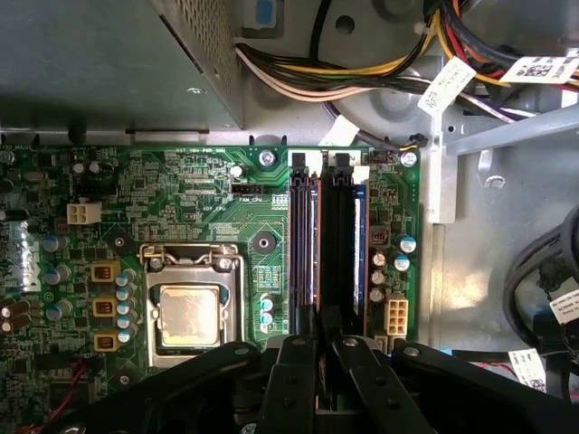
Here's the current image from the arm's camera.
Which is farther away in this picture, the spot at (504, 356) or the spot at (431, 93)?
the spot at (504, 356)
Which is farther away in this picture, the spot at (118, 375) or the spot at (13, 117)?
the spot at (118, 375)
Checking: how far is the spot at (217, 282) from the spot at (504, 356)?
approx. 15.6 centimetres
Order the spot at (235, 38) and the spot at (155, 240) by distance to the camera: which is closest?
the spot at (235, 38)
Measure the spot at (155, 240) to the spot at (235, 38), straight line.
approx. 10.6 centimetres
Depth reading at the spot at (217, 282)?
approx. 18.3 centimetres
